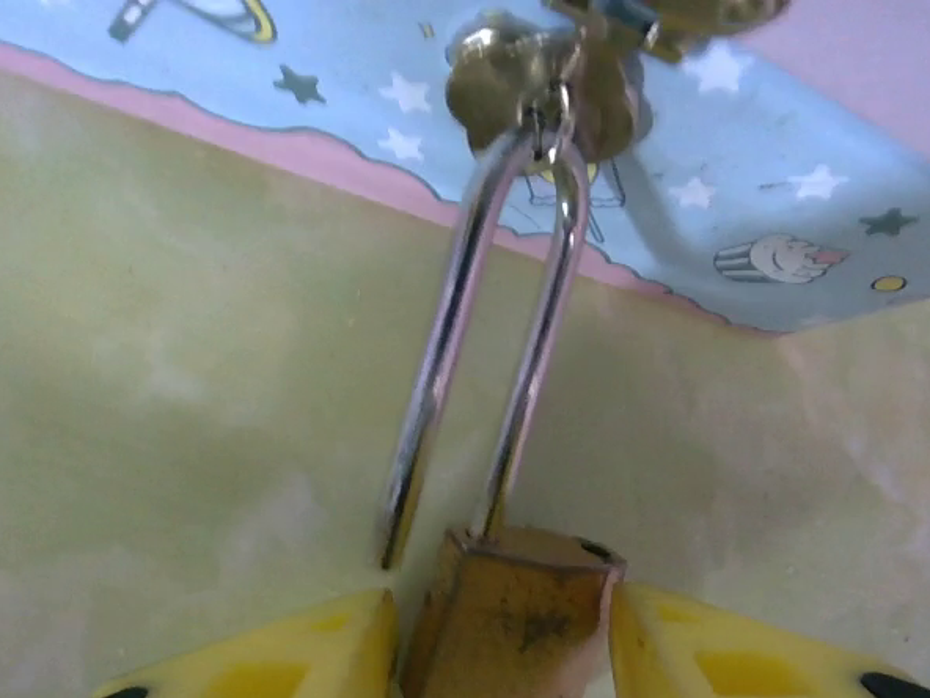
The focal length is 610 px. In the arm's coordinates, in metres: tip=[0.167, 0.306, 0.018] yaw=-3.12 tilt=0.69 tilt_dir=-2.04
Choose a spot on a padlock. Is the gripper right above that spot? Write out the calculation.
Padlock: at (517, 621)
Where the gripper would land: (502, 618)
Offset right in the image: about 0.001 m
Offset up in the image: about 0.001 m
Image right, in the arm's axes = (cos(yaw), sin(yaw)) = (cos(-3.12), sin(-3.12)) = (-1.000, -0.022)
Image up, in the arm's axes = (-sin(yaw), cos(yaw)) = (0.022, -1.000)
Move = offset right * image right + offset up * image up = 0.001 * (-1.000, -0.022) + 0.001 * (0.022, -1.000) = (-0.001, -0.001) m
Goal = tip + move = (0.167, 0.306) + (-0.001, -0.001) = (0.166, 0.305) m
Distance to move = sqrt((-0.001)^2 + (-0.001)^2) = 0.001 m
Lined up (within 0.02 m)? 0.001 < 0.02, so yes
